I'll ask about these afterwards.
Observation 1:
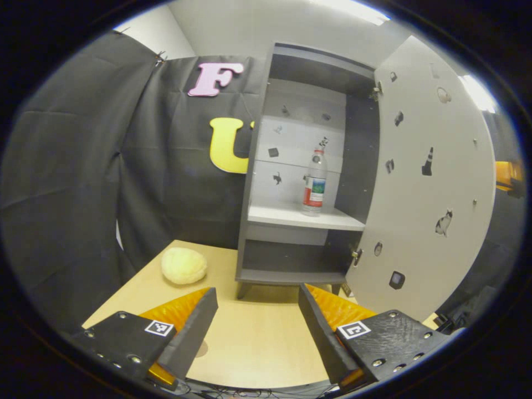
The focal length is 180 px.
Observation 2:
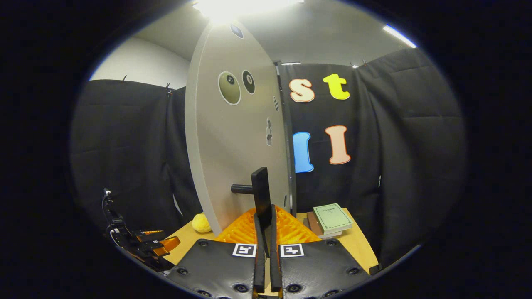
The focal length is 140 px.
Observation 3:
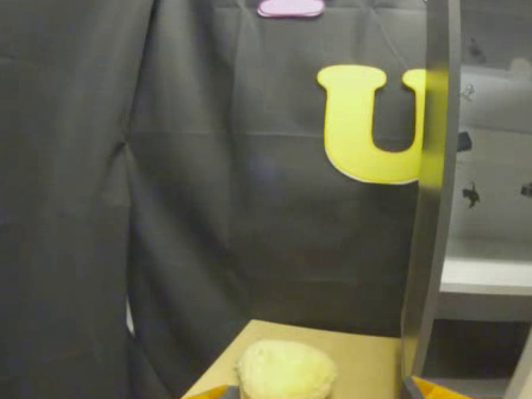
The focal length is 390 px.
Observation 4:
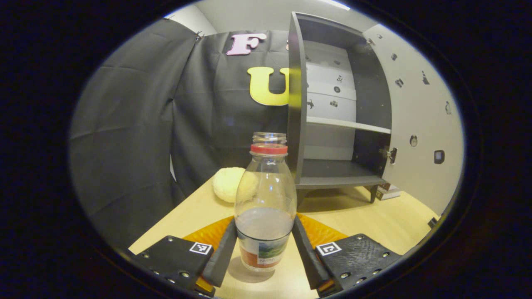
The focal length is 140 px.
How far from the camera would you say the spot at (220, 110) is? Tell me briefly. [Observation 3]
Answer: The depth of the spot at (220, 110) is 924 millimeters.
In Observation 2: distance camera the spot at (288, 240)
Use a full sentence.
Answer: The estimated depth of the spot at (288, 240) from the camera is 71 millimeters.
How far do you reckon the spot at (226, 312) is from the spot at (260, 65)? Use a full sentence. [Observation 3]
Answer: From the spot at (226, 312) to the spot at (260, 65) it is 733 millimeters.
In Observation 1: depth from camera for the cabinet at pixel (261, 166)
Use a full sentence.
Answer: By my estimate, the cabinet at pixel (261, 166) is 704 millimeters from the camera.
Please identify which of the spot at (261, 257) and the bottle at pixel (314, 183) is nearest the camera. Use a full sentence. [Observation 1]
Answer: The spot at (261, 257) and the bottle at pixel (314, 183) differ in depth, and the closer of them is the bottle at pixel (314, 183).
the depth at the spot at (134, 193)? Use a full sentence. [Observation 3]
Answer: Measured from the camera, the spot at (134, 193) is 975 millimeters away.
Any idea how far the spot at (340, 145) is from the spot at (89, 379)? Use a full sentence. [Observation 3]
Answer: The distance of the spot at (340, 145) from the spot at (89, 379) is about 927 millimeters.
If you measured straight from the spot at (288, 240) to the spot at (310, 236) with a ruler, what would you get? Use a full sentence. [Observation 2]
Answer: distance from the spot at (288, 240) to the spot at (310, 236) is roughly 17 millimeters
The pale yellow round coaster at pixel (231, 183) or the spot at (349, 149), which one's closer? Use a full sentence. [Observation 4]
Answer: Between the spot at (349, 149) and the pale yellow round coaster at pixel (231, 183), the one closer to the camera is the pale yellow round coaster at pixel (231, 183).
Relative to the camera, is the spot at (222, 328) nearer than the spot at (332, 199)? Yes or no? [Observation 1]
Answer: yes
